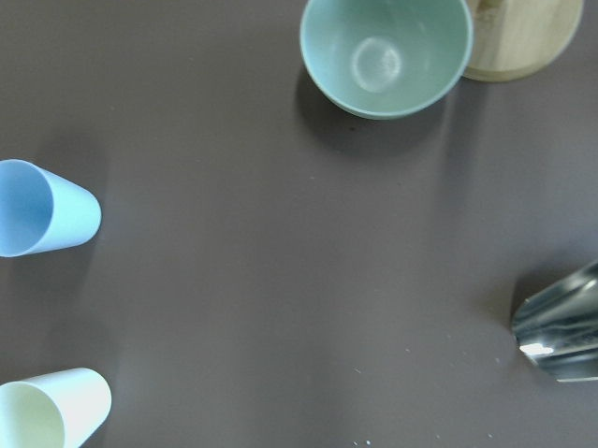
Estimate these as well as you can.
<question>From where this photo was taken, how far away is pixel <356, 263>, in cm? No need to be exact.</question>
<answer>38 cm</answer>
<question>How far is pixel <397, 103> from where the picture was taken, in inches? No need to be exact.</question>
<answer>15 in</answer>
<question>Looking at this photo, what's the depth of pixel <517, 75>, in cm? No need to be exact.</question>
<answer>38 cm</answer>
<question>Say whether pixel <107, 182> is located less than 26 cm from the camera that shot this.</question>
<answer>no</answer>
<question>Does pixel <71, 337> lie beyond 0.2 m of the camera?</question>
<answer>yes</answer>
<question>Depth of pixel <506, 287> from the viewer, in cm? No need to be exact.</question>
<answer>37 cm</answer>
